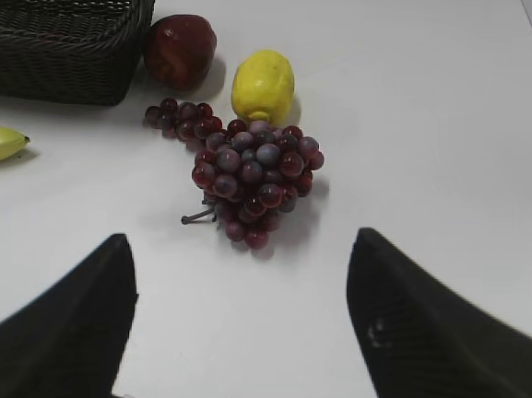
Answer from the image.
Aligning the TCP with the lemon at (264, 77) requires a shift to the right.
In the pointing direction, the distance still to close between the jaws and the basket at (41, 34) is 30.4 centimeters.
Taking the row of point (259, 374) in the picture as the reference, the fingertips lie above it.
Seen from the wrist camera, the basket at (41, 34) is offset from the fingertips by 16.6 centimeters to the left.
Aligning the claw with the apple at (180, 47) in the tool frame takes 5.6 centimeters to the left and 0.3 centimeters up.
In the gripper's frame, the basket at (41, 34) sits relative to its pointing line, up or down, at 2.1 centimeters up.
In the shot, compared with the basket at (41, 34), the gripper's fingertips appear lower.
